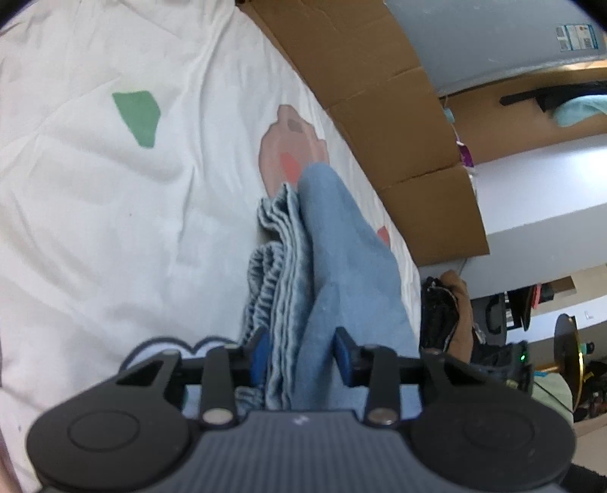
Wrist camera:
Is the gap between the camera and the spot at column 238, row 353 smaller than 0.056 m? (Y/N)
N
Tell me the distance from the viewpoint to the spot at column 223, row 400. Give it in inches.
The camera is 2.6 in from the spot at column 223, row 400.
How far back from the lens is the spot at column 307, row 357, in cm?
It's 13.3 cm away.
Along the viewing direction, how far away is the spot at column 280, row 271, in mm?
Somewhere near 171 mm.
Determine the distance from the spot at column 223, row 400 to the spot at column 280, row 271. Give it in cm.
11.0 cm or so.
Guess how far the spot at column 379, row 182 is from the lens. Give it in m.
Approximately 0.527 m.
